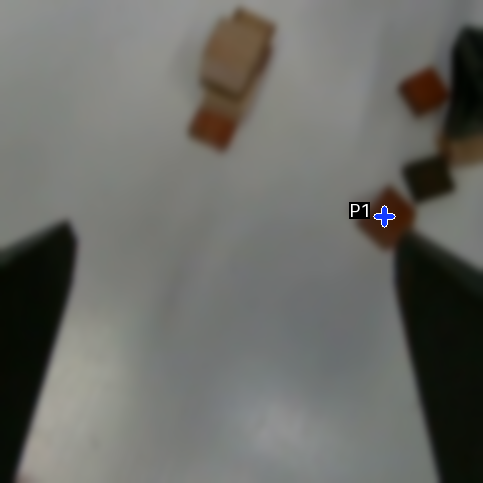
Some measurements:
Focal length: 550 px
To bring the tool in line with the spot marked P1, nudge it right.
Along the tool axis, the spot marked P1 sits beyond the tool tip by 0.14 metres.
